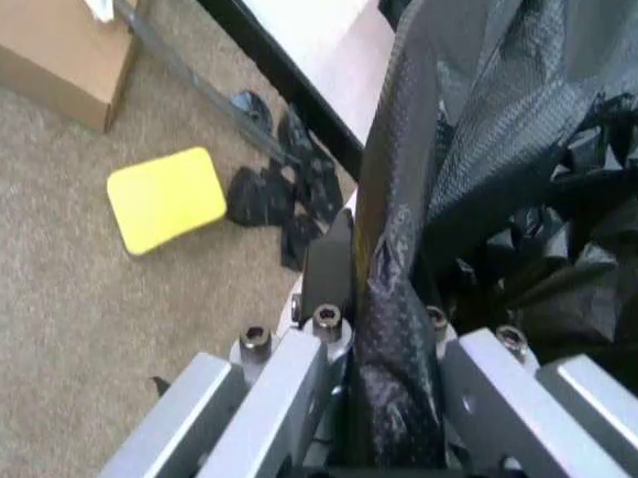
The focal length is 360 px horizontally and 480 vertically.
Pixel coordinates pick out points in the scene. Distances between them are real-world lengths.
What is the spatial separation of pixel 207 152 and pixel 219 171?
0.023 m

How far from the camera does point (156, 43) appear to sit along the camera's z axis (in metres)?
0.385

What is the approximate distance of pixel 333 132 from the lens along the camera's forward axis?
0.544 meters

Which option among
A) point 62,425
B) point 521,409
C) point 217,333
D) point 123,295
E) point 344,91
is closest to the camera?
point 521,409

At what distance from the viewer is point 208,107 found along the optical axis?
1.510ft

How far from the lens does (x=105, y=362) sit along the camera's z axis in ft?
1.151

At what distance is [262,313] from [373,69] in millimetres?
275

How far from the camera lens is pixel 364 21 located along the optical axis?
0.417 m

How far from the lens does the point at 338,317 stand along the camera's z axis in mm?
95

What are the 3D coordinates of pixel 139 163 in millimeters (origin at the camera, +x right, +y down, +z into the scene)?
(-201, -64, 400)

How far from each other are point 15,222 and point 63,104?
0.094 m

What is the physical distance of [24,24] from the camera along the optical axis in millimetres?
310

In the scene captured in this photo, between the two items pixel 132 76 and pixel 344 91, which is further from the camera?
pixel 344 91

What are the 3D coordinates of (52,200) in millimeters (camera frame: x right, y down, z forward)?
(-258, -28, 347)

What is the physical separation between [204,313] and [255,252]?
0.090 meters

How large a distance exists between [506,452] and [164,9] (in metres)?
0.506

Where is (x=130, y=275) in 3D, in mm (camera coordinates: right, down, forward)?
(-197, 29, 377)

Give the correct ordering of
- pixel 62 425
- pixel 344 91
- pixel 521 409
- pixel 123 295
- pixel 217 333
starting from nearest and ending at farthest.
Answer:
1. pixel 521 409
2. pixel 62 425
3. pixel 123 295
4. pixel 217 333
5. pixel 344 91

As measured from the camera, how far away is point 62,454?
31.9cm

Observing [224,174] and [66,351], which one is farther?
[224,174]

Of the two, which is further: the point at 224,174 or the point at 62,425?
the point at 224,174

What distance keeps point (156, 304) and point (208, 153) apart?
14.4 centimetres

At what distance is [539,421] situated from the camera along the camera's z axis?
62 millimetres
